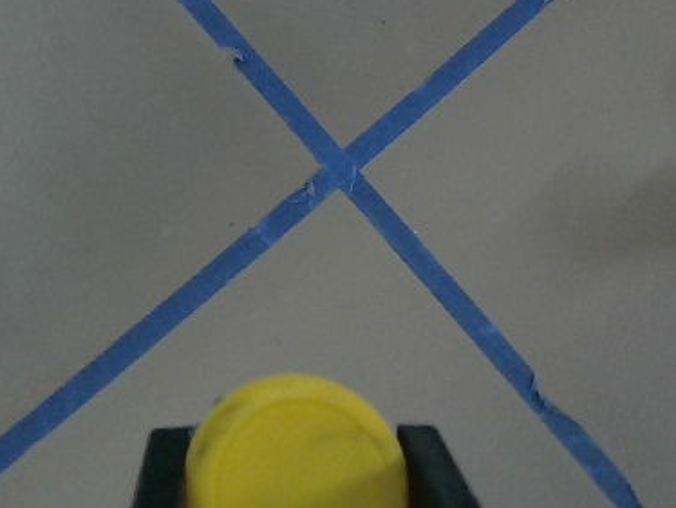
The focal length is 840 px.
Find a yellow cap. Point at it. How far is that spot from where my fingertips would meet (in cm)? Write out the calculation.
Where the fingertips would meet: at (291, 479), depth ≈ 16.0 cm
Yellow cap: at (295, 474), depth ≈ 13.9 cm
Forward = object depth − fingertip depth = 13.9 − 16.0 = -2.1 cm
Right of the fingertips ≈ -0.1 cm
Down from the fingertips ≈ -0.8 cm
Straight-line distance = √(forward² + right² + down²) = √((-2.1)² + (-0.1)² + (-0.8)²) = 2.2 cm
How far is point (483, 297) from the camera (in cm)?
31.4
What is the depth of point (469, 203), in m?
0.320
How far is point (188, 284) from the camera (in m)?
0.307
